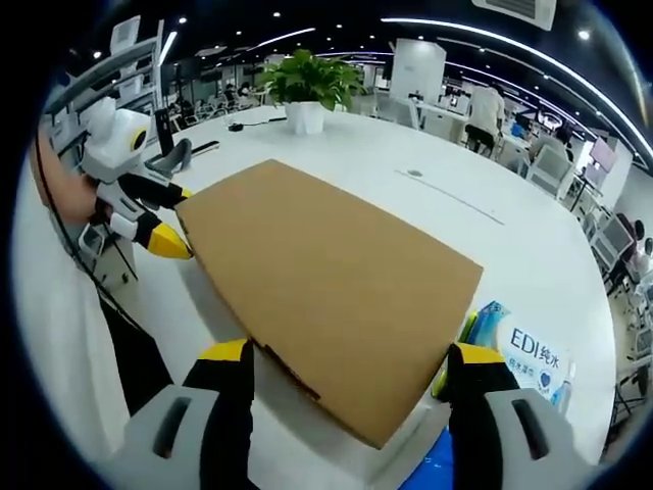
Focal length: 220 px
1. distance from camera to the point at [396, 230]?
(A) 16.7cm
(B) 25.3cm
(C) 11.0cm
A
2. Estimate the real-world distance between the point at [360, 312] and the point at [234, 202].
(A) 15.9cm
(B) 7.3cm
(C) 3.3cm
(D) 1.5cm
A
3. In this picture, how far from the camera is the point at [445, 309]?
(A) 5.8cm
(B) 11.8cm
B
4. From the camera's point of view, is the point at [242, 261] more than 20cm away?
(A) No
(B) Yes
A
